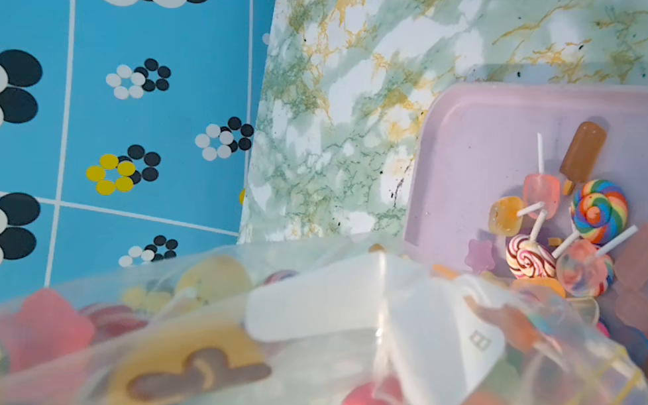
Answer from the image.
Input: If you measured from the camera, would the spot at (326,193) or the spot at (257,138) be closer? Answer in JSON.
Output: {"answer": "spot at (326,193)"}
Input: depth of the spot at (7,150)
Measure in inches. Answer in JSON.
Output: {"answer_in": 23.4}
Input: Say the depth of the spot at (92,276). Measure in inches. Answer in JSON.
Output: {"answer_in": 25.7}
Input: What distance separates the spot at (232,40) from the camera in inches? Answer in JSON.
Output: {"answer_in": 25.8}
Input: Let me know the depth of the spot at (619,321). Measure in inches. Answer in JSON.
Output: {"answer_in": 6.6}
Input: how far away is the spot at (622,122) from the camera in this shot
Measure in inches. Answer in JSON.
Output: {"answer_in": 7.0}
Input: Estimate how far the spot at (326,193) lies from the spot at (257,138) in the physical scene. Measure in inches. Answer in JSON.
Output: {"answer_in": 7.5}
